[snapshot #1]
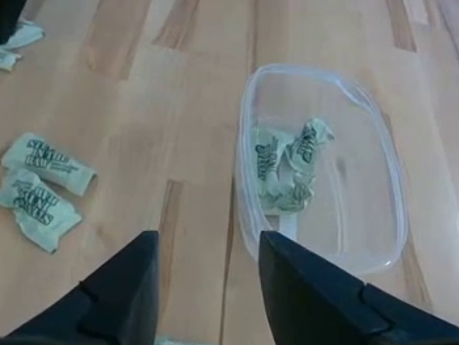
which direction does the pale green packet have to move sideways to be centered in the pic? right
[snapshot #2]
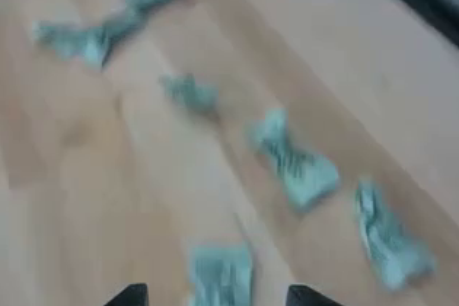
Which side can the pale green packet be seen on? right
